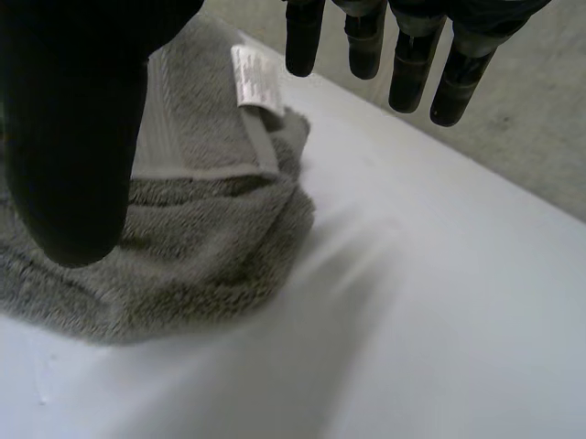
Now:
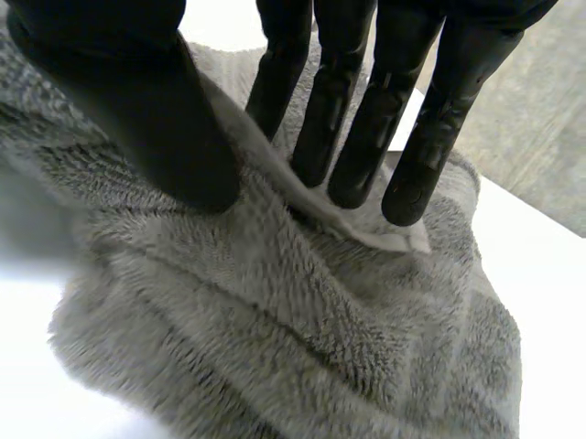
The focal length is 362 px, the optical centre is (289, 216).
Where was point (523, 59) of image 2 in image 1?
out of view
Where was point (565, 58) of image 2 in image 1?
out of view
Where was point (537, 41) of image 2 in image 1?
out of view
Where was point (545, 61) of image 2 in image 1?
out of view
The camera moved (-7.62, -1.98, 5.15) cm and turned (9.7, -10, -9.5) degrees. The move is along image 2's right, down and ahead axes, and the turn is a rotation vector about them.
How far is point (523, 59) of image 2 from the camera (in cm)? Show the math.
Match in image 1: out of view, so can't triangulate
Estimated depth: about 56.3 cm
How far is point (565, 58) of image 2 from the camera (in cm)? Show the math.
Match in image 1: out of view, so can't triangulate
Estimated depth: about 52.6 cm
